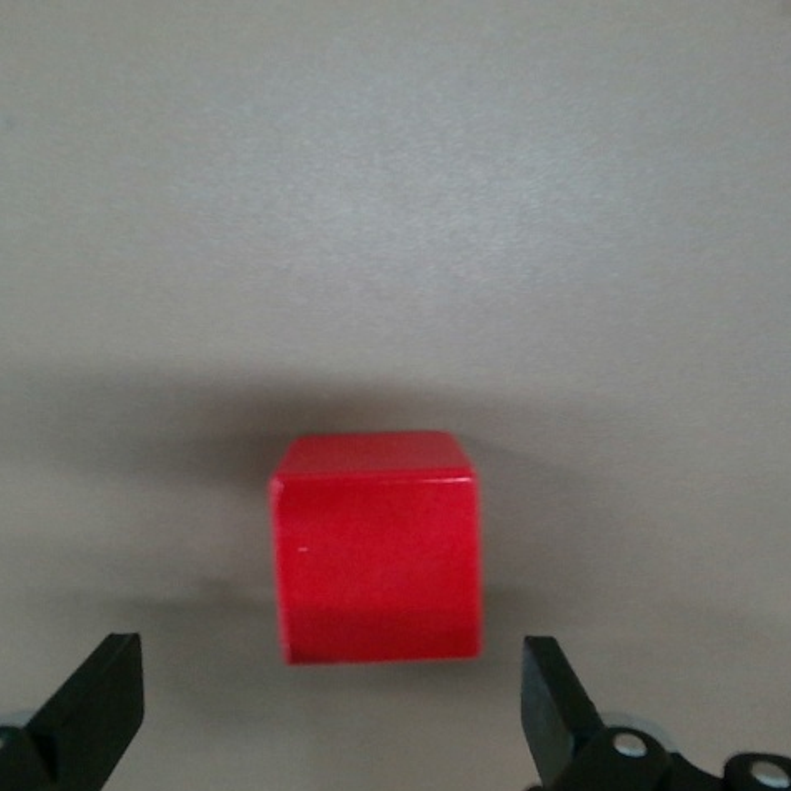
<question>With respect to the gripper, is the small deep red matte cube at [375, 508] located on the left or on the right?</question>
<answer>Looks like right.</answer>
